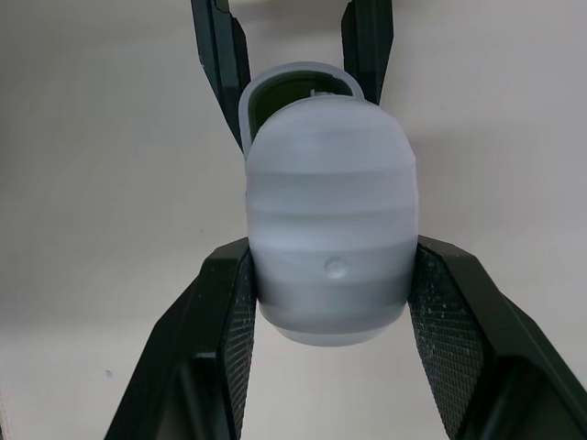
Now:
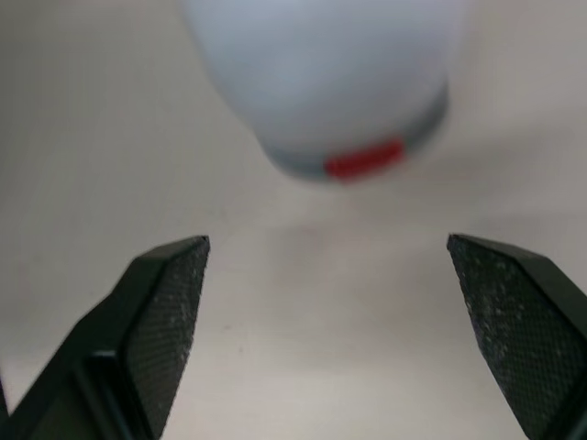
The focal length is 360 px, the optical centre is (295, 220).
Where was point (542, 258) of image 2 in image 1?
on the gripper
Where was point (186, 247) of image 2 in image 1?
on the gripper
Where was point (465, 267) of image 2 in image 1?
on the gripper
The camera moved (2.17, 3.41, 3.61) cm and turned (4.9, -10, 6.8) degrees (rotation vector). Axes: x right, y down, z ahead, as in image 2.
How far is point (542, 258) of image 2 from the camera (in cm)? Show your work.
Match in image 1: it moves with the camera, so can't triangulate
Depth by eye ≈ 7.2 cm
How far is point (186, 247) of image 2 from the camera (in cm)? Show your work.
Match in image 1: it moves with the camera, so can't triangulate
Depth by eye ≈ 8.4 cm
